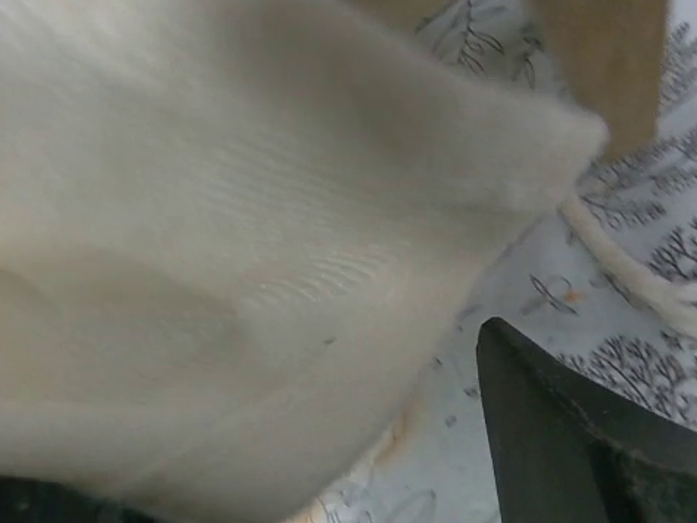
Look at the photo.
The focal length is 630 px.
Quick one: depth of pixel <630, 22>? Use mm. Roughly is fine. Write numbers in words. -> Sixty-three millimetres.
Quick one: depth of pixel <515, 250>? Use mm. Roughly is fine. Write numbers in words. -> One hundred fifty-four millimetres.
Tell me the distance from the viewpoint to pixel <504, 488>. Use mm. Roughly is fine. Write numbers in words. -> One hundred eighteen millimetres.
how much further back is pixel <395, 447> compared to pixel <224, 310>
Use mm. Roughly is fine. Write numbers in words. -> One hundred four millimetres.
Out of pixel <525, 430> and pixel <244, 170>, which one is the farther away? -> Pixel <525, 430>.
